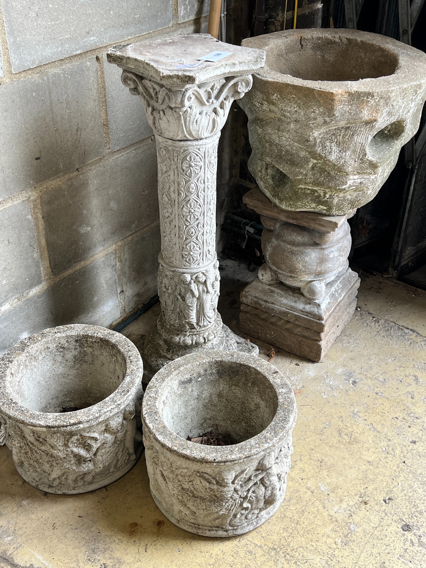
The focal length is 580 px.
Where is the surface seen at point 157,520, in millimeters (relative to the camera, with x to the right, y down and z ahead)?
(-227, 968, 2389)

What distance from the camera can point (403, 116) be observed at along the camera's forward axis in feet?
8.26

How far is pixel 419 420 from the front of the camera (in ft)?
9.29

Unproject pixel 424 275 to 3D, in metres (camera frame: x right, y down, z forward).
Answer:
(1.40, -0.05, 3.86)

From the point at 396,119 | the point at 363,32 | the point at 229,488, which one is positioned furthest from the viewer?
the point at 363,32

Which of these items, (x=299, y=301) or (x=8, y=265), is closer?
(x=8, y=265)

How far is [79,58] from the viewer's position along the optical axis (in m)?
2.55

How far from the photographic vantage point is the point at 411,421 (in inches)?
111

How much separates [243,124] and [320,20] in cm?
73

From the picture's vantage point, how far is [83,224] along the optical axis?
2916 millimetres

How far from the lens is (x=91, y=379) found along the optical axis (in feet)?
9.09

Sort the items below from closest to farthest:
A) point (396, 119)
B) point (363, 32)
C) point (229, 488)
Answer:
point (229, 488) < point (396, 119) < point (363, 32)

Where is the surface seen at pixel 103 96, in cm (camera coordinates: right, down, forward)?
(-52, -88, 275)

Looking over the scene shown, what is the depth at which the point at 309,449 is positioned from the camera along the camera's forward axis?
2.68 metres

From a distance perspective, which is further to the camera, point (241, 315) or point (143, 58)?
point (241, 315)

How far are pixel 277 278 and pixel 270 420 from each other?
3.34ft

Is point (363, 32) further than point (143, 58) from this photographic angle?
Yes

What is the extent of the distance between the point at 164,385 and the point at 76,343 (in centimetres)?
52

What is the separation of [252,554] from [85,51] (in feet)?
7.24

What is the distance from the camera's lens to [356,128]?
96.7 inches

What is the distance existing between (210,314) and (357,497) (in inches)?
41.9

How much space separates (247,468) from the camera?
212 centimetres

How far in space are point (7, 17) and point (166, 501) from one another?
6.49ft
